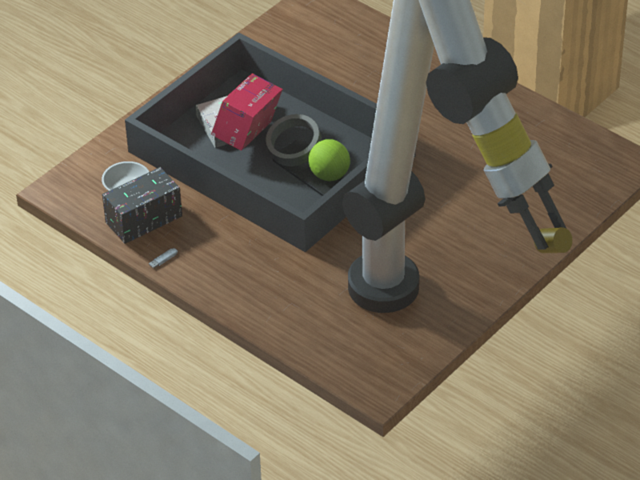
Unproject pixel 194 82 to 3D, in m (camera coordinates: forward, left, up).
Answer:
(3.879, 0.222, 0.278)

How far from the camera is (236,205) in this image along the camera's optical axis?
145.91 inches

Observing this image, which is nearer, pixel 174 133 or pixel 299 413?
pixel 174 133

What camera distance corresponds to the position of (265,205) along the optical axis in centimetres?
364.9

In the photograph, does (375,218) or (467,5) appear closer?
(467,5)

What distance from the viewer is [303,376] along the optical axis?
11.348 feet

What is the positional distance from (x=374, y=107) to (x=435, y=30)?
29.47 inches

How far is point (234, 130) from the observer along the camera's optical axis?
374.7 cm

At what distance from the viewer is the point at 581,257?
4.80 metres

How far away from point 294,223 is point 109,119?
1.61m

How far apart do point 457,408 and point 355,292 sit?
39.90 inches

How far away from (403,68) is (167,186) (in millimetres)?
645

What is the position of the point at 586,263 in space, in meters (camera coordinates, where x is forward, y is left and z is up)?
(4.786, -0.579, -0.051)

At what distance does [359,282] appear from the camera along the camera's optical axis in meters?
3.55

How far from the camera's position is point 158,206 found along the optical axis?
3667mm

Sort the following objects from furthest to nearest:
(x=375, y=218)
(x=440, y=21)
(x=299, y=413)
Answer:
1. (x=299, y=413)
2. (x=375, y=218)
3. (x=440, y=21)

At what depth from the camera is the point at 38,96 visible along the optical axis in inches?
205.30
